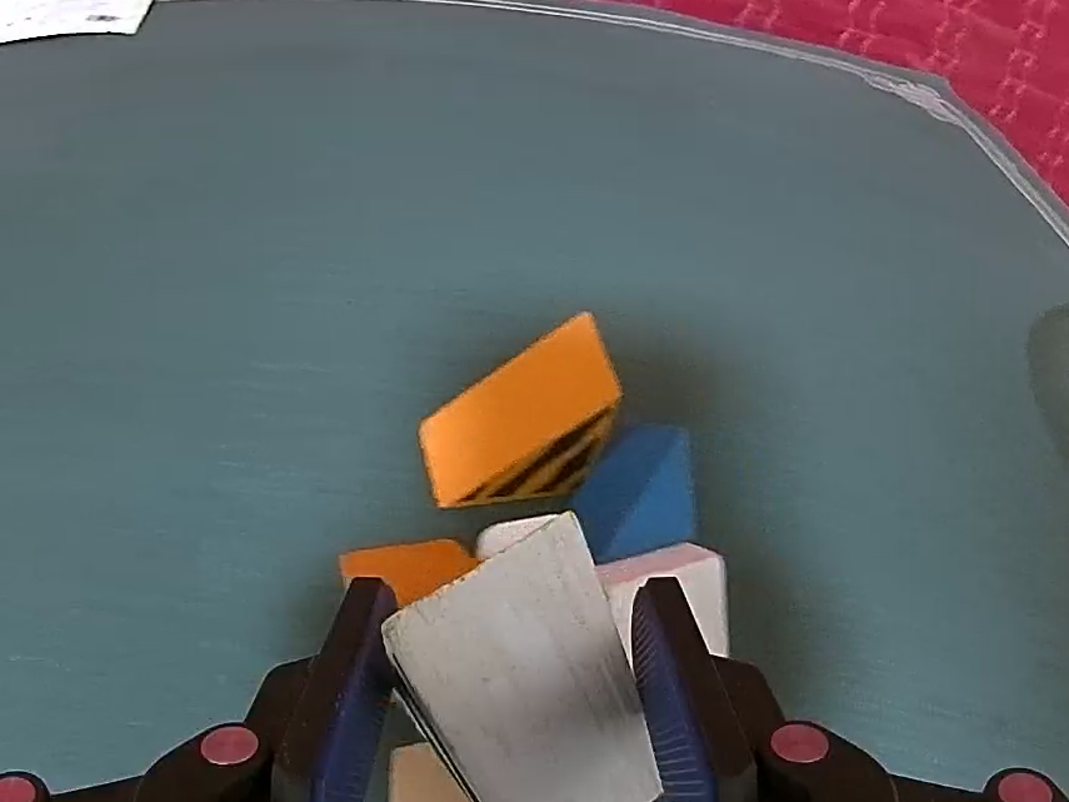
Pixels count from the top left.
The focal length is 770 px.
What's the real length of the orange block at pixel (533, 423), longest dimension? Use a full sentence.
The overall length of the orange block at pixel (533, 423) works out to 6 cm.

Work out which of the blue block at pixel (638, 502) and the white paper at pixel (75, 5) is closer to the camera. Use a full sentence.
Between the blue block at pixel (638, 502) and the white paper at pixel (75, 5), the one more in the foreground is the blue block.

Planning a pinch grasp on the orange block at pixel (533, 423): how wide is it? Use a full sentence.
To fit around the orange block at pixel (533, 423), the fingers should spread 4 cm.

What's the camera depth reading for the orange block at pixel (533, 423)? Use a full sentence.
Measured from the camera, the orange block at pixel (533, 423) is 19 cm away.

